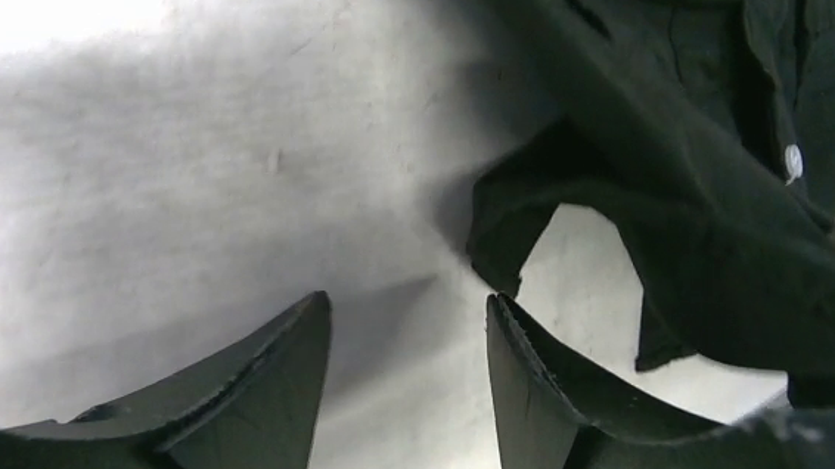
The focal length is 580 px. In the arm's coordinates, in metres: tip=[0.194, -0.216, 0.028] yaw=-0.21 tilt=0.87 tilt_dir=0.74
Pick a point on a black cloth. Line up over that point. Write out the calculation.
Black cloth: at (685, 11)
Spot straight below the gripper: (378, 289)
Gap right in the image ≈ 0.100 m
Gap up in the image ≈ 0.080 m
Image right, in the arm's axes = (cos(yaw), sin(yaw)) = (cos(-0.21), sin(-0.21)) = (0.978, -0.208)
Image up, in the arm's axes = (-sin(yaw), cos(yaw)) = (0.208, 0.978)
Move = gap right × image right + gap up × image up = 0.100 × (0.978, -0.208) + 0.080 × (0.208, 0.978) = (0.114, 0.057) m
New position = tip + move = (0.194, -0.216) + (0.114, 0.057) = (0.308, -0.159) m
Length of the move = √(0.114² + 0.057²) = 0.127 m
Lined up already (within 0.02 m)? 0.127 ≥ 0.02, so no
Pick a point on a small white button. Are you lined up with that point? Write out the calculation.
Small white button: at (792, 154)
Spot straight below the gripper: (378, 289)
Gap right in the image ≈ 0.167 m
Gap up in the image ≈ 0.033 m
Image right, in the arm's axes = (cos(yaw), sin(yaw)) = (cos(-0.21), sin(-0.21)) = (0.978, -0.208)
Image up, in the arm's axes = (-sin(yaw), cos(yaw)) = (0.208, 0.978)
Move = gap right × image right + gap up × image up = 0.167 × (0.978, -0.208) + 0.033 × (0.208, 0.978) = (0.170, -0.002) m
New position = tip + move = (0.194, -0.216) + (0.170, -0.002) = (0.364, -0.218) m
Length of the move = √(0.170² + (-0.002)²) = 0.170 m
Lined up (within 0.02 m)? 0.170 ≥ 0.02, so no
